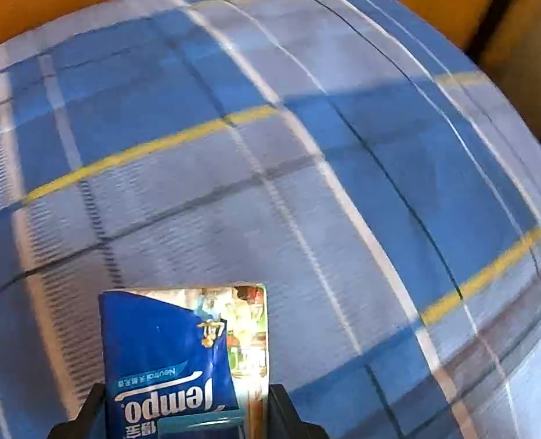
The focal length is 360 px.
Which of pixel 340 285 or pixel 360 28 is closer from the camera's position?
pixel 340 285

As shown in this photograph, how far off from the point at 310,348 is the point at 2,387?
0.15m

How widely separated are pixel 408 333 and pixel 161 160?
0.16m

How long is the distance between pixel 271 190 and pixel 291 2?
0.802ft

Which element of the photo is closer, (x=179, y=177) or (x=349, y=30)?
(x=179, y=177)

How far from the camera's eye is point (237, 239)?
7.06 inches

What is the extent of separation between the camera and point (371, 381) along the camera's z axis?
6.07 inches

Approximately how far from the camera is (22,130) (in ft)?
0.64

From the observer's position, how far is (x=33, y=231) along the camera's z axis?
163 mm

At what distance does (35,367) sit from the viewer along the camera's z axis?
0.421 feet

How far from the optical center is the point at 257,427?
0.09 m

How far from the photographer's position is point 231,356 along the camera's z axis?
0.321 ft

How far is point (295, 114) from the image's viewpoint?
23.1 centimetres

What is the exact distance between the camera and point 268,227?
0.18m

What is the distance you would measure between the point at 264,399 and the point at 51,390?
4.08 inches

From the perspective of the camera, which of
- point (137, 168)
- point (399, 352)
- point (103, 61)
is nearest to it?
point (399, 352)

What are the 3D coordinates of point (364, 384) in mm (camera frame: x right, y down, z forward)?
(48, 74, 153)

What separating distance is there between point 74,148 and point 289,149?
13.0 cm

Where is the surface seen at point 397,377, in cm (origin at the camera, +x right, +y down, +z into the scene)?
(6.6, 7.3, 15.7)

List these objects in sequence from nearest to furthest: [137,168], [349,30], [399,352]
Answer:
[399,352], [137,168], [349,30]

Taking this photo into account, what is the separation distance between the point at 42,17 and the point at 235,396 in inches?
15.54

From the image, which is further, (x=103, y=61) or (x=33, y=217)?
(x=103, y=61)

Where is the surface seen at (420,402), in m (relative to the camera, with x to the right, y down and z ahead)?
(0.081, 0.085, 0.152)
